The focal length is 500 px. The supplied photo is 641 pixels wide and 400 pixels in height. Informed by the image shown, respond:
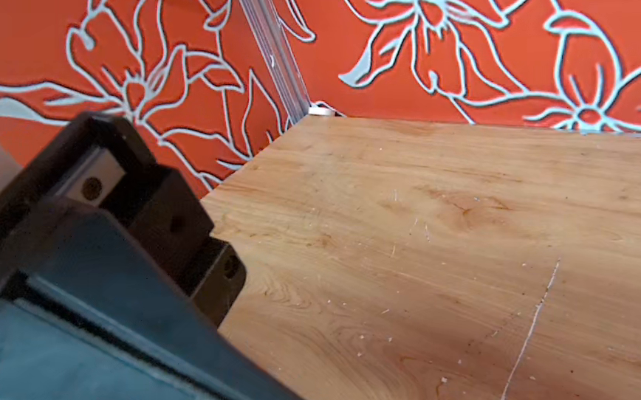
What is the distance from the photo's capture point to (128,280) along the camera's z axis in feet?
0.363

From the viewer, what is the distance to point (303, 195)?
0.673 metres

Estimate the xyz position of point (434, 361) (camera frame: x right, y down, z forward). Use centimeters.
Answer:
(9.0, 11.8, 36.9)

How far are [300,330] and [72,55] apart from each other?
0.483 metres

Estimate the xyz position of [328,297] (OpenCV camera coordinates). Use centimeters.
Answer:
(1.0, 9.1, 48.3)

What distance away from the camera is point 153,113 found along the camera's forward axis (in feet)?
2.566

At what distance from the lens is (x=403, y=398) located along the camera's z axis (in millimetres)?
355

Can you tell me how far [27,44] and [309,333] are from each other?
19.82 inches

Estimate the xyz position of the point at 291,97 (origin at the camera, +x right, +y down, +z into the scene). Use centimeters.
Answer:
(-4.6, -16.7, 91.9)

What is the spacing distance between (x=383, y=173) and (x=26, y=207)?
1.748 feet

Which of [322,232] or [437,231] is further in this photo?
[322,232]

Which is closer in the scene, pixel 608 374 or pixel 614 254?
pixel 608 374

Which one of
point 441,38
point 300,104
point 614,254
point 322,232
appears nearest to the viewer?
point 614,254

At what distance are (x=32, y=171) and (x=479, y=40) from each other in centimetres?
57.7

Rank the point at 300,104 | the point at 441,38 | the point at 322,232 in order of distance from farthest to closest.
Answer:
the point at 300,104 → the point at 441,38 → the point at 322,232

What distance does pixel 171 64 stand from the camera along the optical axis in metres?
0.791

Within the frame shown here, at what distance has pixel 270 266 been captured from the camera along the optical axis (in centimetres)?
56.5

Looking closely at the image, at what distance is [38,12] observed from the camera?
2.222 feet

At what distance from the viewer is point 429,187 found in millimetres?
568

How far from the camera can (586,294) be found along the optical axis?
362 millimetres

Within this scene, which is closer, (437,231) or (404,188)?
(437,231)

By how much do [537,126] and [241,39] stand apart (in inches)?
19.56

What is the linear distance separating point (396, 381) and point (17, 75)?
58.8cm
